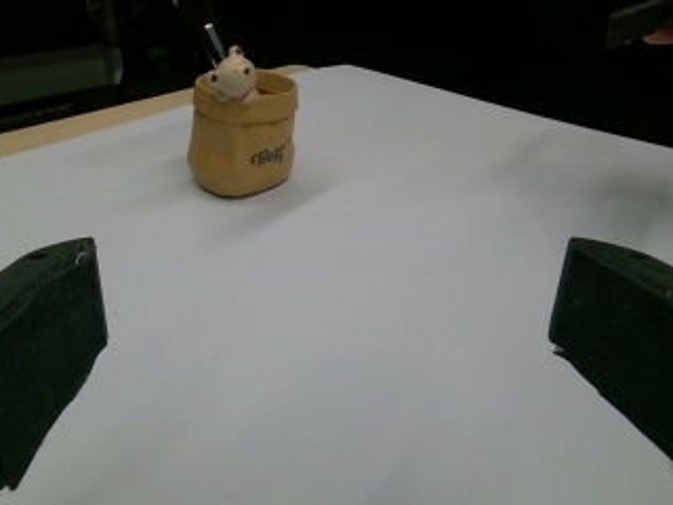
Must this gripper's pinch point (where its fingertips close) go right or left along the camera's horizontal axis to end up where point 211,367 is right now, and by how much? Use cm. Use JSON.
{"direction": "left", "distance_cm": 6.1}

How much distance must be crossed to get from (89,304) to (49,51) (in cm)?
177.8

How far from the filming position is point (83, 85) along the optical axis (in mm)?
1580

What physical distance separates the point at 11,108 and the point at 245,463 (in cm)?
213.1

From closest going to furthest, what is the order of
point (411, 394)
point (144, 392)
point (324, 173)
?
point (144, 392)
point (411, 394)
point (324, 173)

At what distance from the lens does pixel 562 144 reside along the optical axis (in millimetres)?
528

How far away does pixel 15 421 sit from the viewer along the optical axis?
0.060 meters

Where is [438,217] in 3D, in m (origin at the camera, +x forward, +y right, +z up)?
(0.361, 0.078, 0.027)

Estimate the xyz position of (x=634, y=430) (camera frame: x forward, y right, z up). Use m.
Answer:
(0.224, 0.138, -0.083)

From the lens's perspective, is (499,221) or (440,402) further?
(499,221)

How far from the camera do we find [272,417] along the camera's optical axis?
20.0cm

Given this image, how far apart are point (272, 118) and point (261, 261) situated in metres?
0.108

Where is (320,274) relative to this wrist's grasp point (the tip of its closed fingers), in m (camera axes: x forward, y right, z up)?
(0.174, -0.010, -0.012)

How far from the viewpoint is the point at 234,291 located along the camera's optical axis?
26.3 centimetres

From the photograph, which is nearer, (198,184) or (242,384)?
(242,384)

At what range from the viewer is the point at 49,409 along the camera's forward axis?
0.222 feet

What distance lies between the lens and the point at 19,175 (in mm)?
337

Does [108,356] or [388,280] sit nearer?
[108,356]

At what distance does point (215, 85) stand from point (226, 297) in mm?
140

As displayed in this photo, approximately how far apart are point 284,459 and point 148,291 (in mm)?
126

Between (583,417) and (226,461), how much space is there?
168 mm

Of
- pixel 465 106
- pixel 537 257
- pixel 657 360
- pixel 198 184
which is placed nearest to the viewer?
pixel 657 360

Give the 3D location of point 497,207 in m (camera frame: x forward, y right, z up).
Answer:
(0.387, 0.131, 0.037)

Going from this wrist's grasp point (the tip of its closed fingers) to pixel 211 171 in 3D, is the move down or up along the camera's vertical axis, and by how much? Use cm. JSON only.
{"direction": "up", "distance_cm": 6.2}

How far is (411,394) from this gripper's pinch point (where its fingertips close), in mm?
133

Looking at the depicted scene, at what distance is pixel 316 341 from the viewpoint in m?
0.240

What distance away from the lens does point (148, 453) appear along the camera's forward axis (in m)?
0.178
